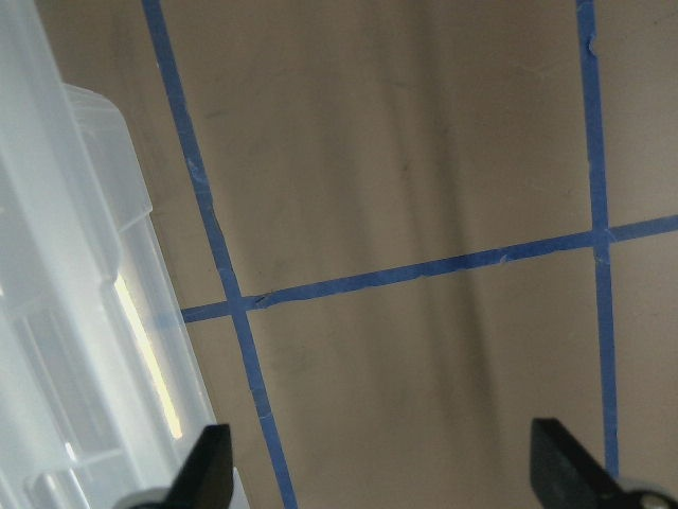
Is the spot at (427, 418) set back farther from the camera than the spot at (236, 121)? yep
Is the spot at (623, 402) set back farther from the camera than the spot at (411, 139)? yep
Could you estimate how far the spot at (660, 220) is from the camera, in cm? 30.9cm
